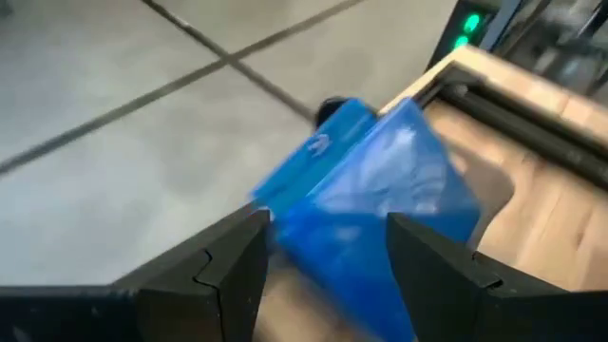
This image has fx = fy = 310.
(1) I need the actual distance from point <427, 112> to point <2, 122>, not the on-screen one. (Unit: metres) Answer in a sentence.
Solution: It comes to 1.88 meters.
(2) Could you estimate how far point <199, 146> is from the camera? (Unit: metres) Answer in a sentence.
Solution: I'd say 1.46 meters.
(3) What is the depth value of point <71, 117>? (Unit: metres) Answer in a sentence.
Solution: Point <71, 117> sits about 1.49 meters away.
(4) Estimate how far from the lens point <2, 122> is. (Unit: metres) Tell me briefly.
Solution: Maybe 1.43 meters.
(5) Report the depth value at point <189, 61>. (Unit: metres) Answer in a sentence.
Solution: It's roughly 1.85 meters from the lens.
(6) Find the distance between point <427, 112> and the camera. (Unit: metres) Tell me briefly.
Solution: Looks like 0.45 meters.
